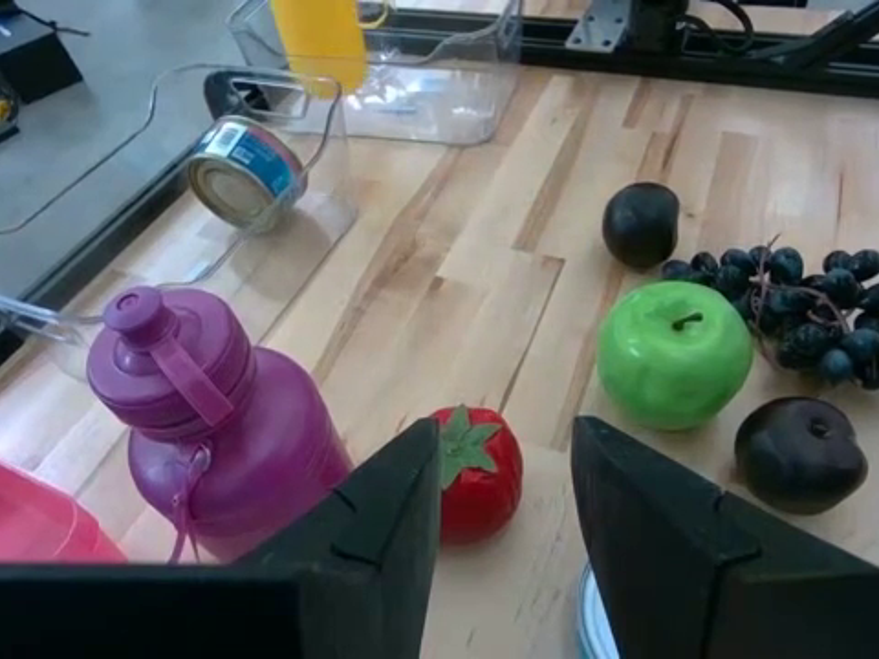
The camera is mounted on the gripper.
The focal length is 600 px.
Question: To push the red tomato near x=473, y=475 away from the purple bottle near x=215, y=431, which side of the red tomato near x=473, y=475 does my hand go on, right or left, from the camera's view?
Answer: Left.

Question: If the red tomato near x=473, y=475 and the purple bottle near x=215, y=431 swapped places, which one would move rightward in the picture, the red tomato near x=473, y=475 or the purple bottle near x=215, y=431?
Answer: The purple bottle.

